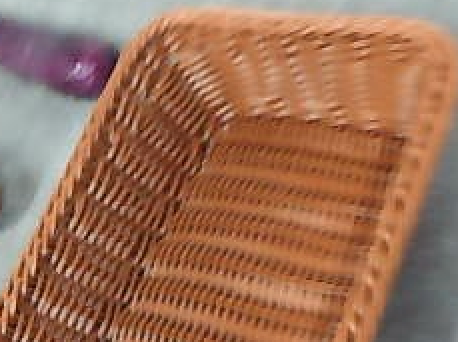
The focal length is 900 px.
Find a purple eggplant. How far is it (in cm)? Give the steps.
Position in the image: (75, 63)
Edge pixels: (20, 77), (34, 27)
Size in pixels = √((34 − 20)² + (77 − 27)²) = 52 px
Actual size ≈ 3.2 cm
Depth = focal length × actual size ÷ size in pixels = 900 × 3.2 ÷ 52 = 55.4 cm
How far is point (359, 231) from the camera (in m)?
0.443
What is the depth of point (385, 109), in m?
0.453
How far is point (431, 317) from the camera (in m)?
0.421
